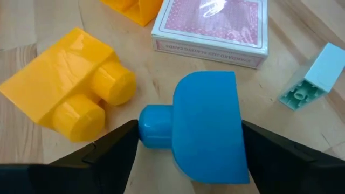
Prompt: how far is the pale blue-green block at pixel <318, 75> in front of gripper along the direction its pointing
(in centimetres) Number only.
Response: 0.9

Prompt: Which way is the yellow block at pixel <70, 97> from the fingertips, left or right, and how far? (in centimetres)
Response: left 7.3

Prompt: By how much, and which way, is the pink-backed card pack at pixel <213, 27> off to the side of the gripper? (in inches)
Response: right 0.9

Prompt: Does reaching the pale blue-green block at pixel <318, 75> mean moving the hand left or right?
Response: right

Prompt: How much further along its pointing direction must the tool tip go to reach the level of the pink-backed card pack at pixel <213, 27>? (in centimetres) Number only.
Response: 5.7

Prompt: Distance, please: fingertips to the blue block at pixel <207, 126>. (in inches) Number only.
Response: 0.8

